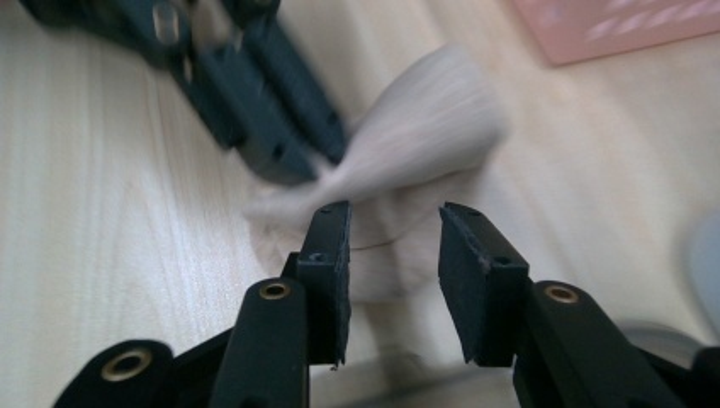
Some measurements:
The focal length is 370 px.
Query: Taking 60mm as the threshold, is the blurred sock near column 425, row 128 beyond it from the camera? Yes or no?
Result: Yes.
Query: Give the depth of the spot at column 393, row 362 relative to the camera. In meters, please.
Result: 0.123
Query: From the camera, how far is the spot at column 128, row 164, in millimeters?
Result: 153
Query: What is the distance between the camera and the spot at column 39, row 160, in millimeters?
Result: 153
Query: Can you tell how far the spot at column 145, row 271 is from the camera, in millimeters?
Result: 135
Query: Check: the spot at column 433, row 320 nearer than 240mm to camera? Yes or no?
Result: Yes.
